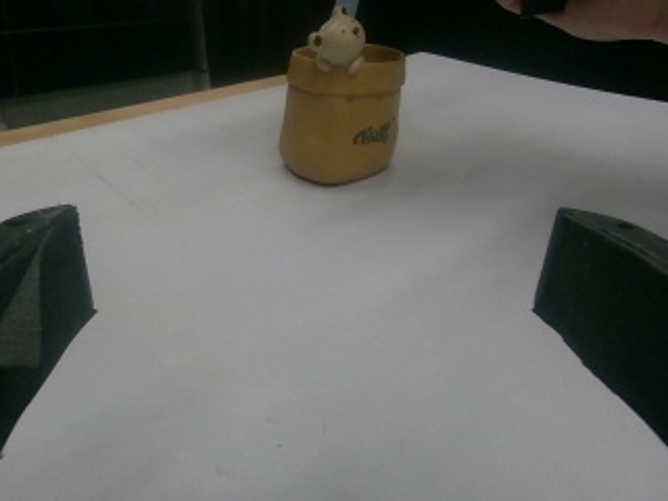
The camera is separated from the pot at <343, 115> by 27.7cm.
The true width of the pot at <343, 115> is 7.6cm.
